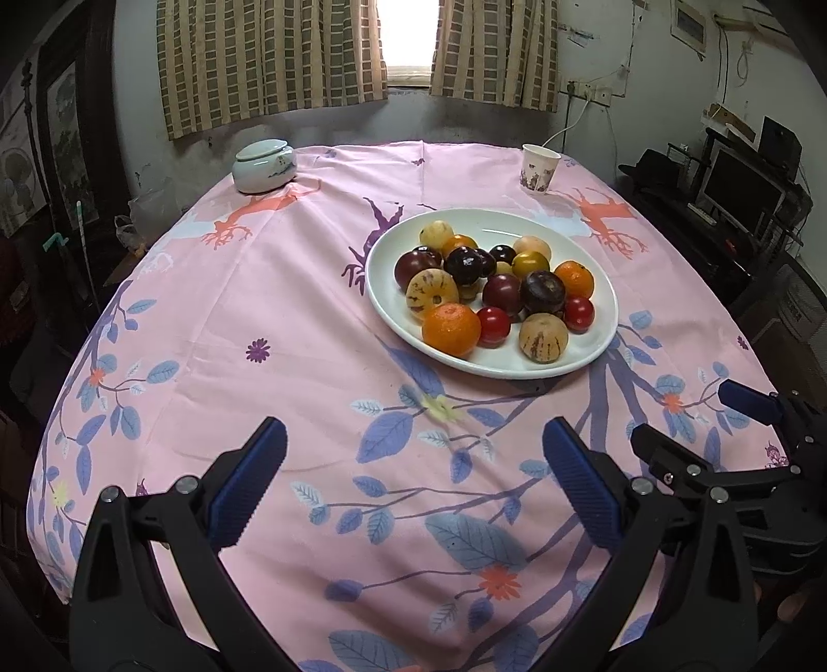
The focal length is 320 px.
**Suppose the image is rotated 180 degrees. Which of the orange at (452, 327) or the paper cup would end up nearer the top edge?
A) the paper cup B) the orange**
B

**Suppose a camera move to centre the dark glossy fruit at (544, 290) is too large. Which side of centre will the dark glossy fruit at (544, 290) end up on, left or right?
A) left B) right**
A

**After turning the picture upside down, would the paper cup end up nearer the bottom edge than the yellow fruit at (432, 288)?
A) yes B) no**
A

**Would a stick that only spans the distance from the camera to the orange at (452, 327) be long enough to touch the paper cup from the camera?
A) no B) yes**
A

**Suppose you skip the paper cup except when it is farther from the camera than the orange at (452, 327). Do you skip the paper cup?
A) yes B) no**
B

